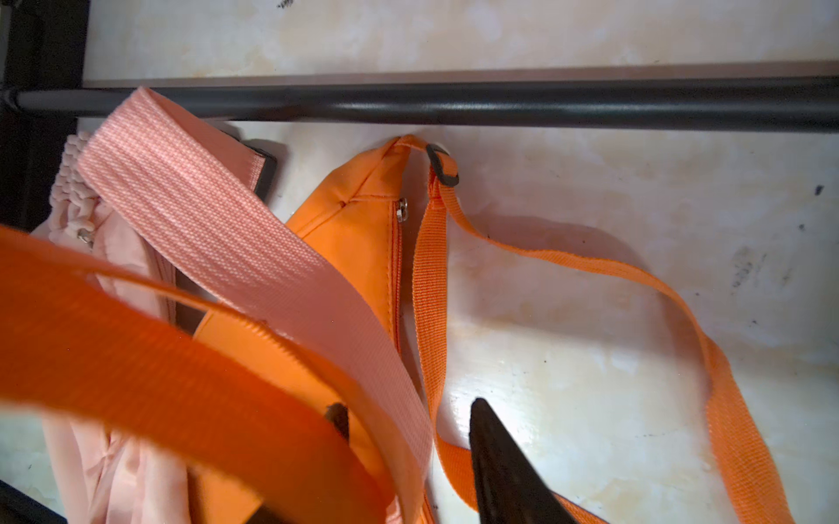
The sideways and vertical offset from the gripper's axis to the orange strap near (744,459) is 14 centimetres to the right and 5 centimetres down.
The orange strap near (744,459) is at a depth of 13 centimetres.
